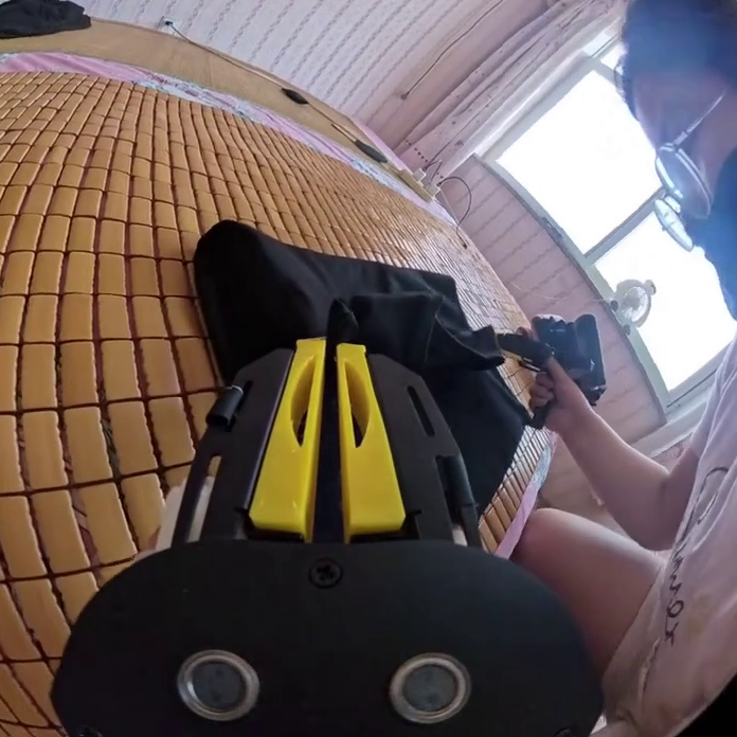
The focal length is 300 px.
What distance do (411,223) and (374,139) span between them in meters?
1.044

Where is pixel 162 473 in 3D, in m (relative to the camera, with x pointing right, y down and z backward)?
(-0.103, 0.056, -0.124)

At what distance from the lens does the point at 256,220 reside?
0.289 metres

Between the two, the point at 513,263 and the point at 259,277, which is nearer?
the point at 259,277

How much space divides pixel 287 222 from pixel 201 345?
0.226 m

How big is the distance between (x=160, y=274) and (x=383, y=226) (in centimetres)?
46.8

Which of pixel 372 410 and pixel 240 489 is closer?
pixel 240 489

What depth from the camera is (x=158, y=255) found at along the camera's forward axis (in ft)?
0.590

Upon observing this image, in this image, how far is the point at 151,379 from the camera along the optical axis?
14.0 centimetres

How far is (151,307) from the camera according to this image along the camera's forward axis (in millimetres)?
159

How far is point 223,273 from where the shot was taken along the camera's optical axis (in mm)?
193

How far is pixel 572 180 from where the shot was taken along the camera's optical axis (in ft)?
4.638

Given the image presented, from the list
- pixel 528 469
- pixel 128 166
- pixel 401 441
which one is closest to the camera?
pixel 401 441

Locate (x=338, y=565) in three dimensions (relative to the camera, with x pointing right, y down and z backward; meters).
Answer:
(-0.005, 0.038, -0.051)

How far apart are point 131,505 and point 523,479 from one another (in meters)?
0.456

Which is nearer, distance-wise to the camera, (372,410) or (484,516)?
(372,410)

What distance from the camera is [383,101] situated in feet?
4.639

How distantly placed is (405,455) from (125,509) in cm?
13.3

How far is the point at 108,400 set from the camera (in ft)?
0.384

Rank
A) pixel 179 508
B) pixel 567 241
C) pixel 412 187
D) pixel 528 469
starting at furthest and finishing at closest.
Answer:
pixel 567 241
pixel 412 187
pixel 528 469
pixel 179 508

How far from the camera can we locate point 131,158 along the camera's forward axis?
194 millimetres

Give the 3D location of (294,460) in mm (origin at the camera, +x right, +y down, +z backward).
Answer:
(-19, 24, -74)

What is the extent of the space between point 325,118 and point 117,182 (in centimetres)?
114.2
